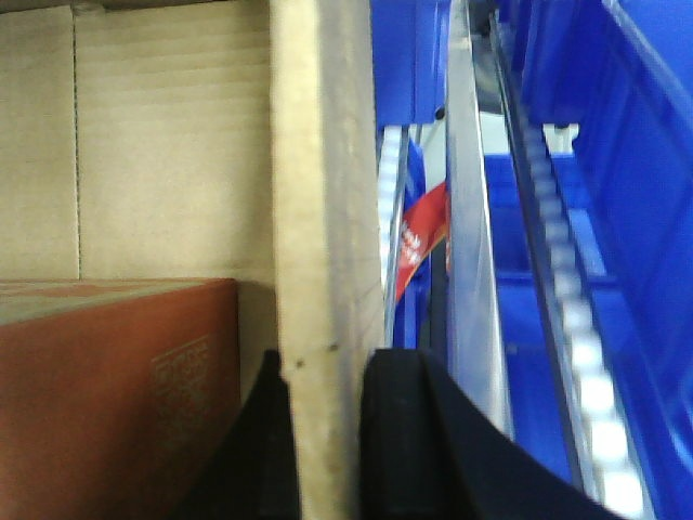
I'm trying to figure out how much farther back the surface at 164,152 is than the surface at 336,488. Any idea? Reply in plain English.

Seen from the camera, the surface at 164,152 lies further off than the surface at 336,488 by about 0.183m.

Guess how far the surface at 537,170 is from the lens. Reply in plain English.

The surface at 537,170 sits 0.564m from the camera.

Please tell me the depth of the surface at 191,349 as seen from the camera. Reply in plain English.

Relative to the camera, the surface at 191,349 sits at a depth of 0.184m.

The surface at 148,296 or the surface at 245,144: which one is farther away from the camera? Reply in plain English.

As for the surface at 148,296 and the surface at 245,144, the farther away is the surface at 245,144.

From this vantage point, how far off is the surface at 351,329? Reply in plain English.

The surface at 351,329 lies at roughly 0.085m from the camera.

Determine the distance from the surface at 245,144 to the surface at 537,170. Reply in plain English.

The direct distance between the surface at 245,144 and the surface at 537,170 works out to 0.396m.

